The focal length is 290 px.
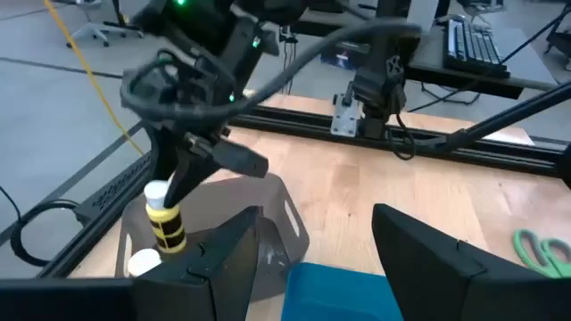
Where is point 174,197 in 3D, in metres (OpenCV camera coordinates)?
(-0.120, 0.036, 0.305)

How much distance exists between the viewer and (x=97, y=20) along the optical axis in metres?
3.916

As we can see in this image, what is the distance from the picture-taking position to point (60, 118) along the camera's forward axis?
2.213 metres

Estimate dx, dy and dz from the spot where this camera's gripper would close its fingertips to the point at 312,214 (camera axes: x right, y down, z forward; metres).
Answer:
(0.028, 0.059, 0.339)

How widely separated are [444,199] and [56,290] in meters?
0.537

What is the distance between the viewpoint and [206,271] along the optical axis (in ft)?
0.197

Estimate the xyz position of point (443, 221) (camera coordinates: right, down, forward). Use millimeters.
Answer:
(243, 90, 447)

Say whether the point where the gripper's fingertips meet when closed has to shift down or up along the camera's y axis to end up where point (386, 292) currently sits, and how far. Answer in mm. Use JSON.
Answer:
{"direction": "down", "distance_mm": 122}

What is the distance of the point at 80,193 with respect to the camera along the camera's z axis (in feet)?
5.280

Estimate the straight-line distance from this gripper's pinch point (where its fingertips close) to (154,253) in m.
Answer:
0.217

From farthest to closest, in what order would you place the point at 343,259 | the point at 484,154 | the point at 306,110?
the point at 306,110
the point at 484,154
the point at 343,259

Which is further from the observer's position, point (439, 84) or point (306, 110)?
point (439, 84)

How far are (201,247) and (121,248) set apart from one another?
0.280 metres

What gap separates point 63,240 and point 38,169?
0.740m

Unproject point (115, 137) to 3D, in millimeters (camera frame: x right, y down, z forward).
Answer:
(-1225, -186, 2040)

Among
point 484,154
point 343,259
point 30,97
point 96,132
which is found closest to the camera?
point 343,259

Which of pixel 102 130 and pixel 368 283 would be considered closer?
pixel 368 283

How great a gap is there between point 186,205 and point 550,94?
1.919 feet

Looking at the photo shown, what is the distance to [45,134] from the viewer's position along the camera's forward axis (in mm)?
2047

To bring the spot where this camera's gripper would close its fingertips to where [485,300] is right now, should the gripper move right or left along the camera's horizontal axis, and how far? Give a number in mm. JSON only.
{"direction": "right", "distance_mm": 27}

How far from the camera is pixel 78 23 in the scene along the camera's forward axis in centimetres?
378.9

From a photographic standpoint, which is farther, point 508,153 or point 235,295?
point 508,153

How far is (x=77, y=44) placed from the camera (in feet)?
11.475

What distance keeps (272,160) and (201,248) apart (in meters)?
0.474

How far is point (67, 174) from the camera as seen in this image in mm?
1727

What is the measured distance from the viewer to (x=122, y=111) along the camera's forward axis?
2.333 metres

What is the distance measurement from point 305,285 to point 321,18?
31.56 inches
